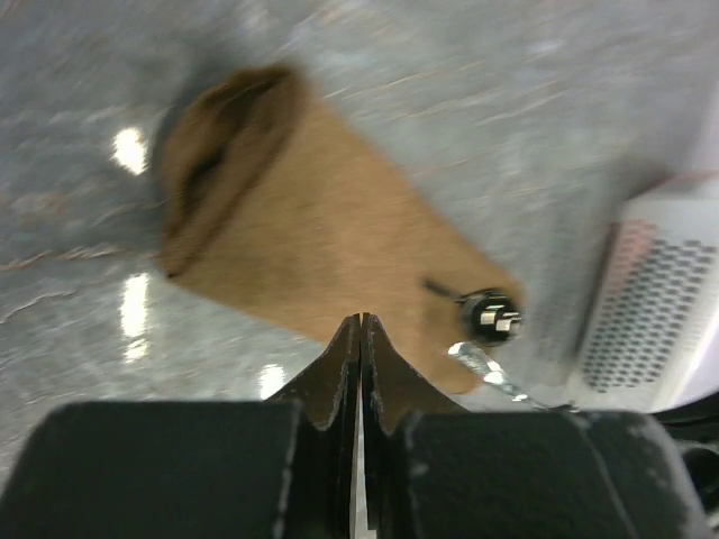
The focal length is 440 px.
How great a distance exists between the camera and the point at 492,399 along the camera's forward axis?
40.9 cm

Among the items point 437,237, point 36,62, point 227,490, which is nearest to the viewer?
point 227,490

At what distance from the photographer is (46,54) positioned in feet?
0.35

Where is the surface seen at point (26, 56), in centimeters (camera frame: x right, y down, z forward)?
(-8.1, -5.1, 10.4)

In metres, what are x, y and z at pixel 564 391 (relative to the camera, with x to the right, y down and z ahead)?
(0.273, 0.165, 0.603)

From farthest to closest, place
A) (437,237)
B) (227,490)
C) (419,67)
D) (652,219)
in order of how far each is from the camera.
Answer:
(652,219)
(437,237)
(419,67)
(227,490)

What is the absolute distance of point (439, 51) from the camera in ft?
0.64

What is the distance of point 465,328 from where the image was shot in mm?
280

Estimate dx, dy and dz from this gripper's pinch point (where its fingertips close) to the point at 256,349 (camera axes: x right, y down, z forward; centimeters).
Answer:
(-4.6, 1.5, 4.2)

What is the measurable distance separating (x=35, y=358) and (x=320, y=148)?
10.9 cm

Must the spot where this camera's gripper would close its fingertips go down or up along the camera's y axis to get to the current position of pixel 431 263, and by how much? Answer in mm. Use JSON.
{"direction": "up", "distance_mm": 23}

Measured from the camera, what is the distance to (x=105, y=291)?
138 mm

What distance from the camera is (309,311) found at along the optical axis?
0.561ft

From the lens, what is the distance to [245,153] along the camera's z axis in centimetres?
13.6

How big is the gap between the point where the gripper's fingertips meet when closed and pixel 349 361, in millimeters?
45

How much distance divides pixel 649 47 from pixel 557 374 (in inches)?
14.40

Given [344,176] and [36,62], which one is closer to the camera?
[36,62]

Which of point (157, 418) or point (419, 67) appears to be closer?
point (157, 418)

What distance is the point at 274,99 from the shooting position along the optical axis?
136 millimetres

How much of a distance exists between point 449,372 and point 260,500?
266 mm

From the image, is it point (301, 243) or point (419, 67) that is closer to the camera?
point (301, 243)

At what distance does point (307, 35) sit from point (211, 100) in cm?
4.5

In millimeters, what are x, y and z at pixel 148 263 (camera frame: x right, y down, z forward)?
(-71, -3, 144)

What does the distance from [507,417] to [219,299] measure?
0.13 meters

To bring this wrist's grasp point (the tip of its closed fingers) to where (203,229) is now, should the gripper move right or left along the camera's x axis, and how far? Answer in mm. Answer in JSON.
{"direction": "left", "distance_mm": 49}

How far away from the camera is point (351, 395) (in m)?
0.09

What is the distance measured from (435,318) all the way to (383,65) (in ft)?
0.45
